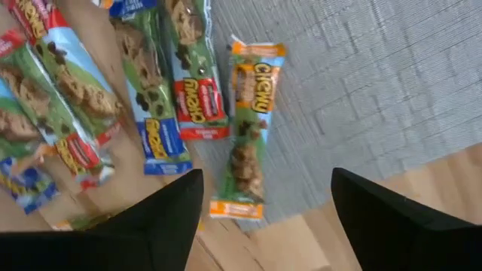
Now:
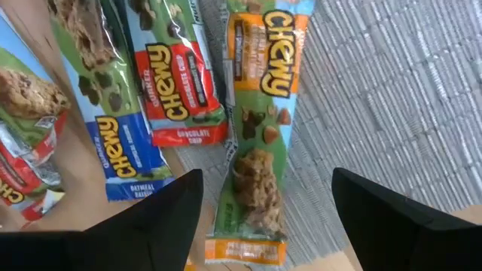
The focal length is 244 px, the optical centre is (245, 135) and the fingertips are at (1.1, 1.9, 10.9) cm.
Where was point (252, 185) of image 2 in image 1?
[243, 164]
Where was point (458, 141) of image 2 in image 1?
[370, 142]
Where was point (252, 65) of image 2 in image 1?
[246, 93]
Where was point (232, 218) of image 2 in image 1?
[229, 186]
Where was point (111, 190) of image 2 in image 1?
[148, 168]
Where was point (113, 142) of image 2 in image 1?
[154, 135]
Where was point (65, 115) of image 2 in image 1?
[122, 117]
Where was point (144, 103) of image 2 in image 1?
[177, 112]
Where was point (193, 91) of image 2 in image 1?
[210, 106]
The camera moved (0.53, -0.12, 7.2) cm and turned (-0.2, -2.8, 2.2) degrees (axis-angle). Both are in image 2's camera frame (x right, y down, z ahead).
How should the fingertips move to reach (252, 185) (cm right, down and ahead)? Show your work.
In image 1: (243, 164)
Lens distortion: small
With the camera's turn undone = (243, 164) rotated by (0.2, 2.8, -2.2) degrees = (256, 163)
Shift in y = 163 - 185 = -22 px
Pixels from centre = 163 - 135 = 28 px
Depth = (focal length · move down - pixels from centre · move ahead) / shift = (244 · (-0.12) - 28 · 7.2) / (-22) = (-29.28 - 201.6) / (-22) = -230.88 / (-22) = 10.5 cm
Right of the camera = (x - centre x) · depth / focal length = (252 - 245) · 10.5 / 244 = 0.3 cm
Down from the camera = (y - centre y) · depth / focal length = (185 - 135) · 10.5 / 244 = 2.2 cm
Offset = (right, down, depth) - fingertips = (0.3, 2.2, 10.5) - (1.1, 1.9, 10.9) = (-0.8, 0.3, -0.4) cm
If I closed now, would that point be between the fingertips? yes
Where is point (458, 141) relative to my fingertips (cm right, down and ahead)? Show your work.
In image 1: (370, 142)
Lens distortion: small
With the camera's turn undone = (370, 142) rotated by (0.2, 2.8, -2.2) degrees = (386, 136)
Shift in x = 386 - 458 = -72 px
Pixels from centre = 386 - 245 = 141 px
Depth = (focal length · move right - pixels from centre · move ahead) / shift = (244 · 0.53 - 141 · 7.2) / (-72) = (129.32 - 1015.2) / (-72) = -885.88 / (-72) = 12.3 cm
Right of the camera = (x - centre x) · depth / focal length = (458 - 245) · 12.3 / 244 = 10.7 cm
Down from the camera = (y - centre y) · depth / focal length = (141 - 135) · 12.3 / 244 = 0.3 cm
Offset = (right, down, depth) - fingertips = (10.7, 0.3, 12.3) - (1.1, 1.9, 10.9) = (9.6, -1.6, 1.4) cm
If I closed now, would that point be between the fingertips? no
